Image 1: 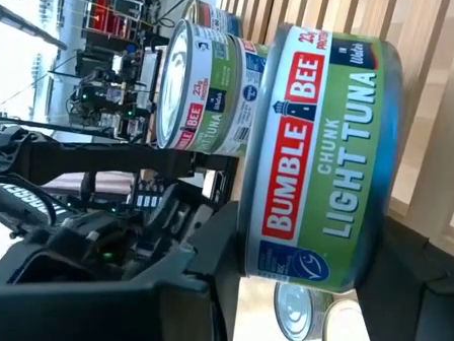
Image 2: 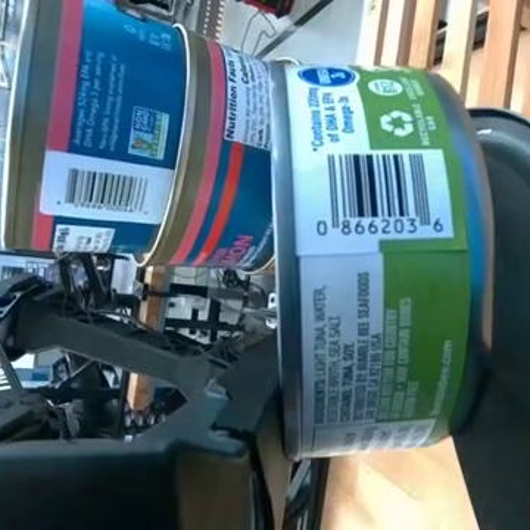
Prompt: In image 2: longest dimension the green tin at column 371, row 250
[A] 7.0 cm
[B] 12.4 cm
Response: [A]

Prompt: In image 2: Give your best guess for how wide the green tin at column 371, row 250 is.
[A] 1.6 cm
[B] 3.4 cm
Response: [B]

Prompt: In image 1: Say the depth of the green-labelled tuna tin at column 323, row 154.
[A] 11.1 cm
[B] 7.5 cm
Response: [B]

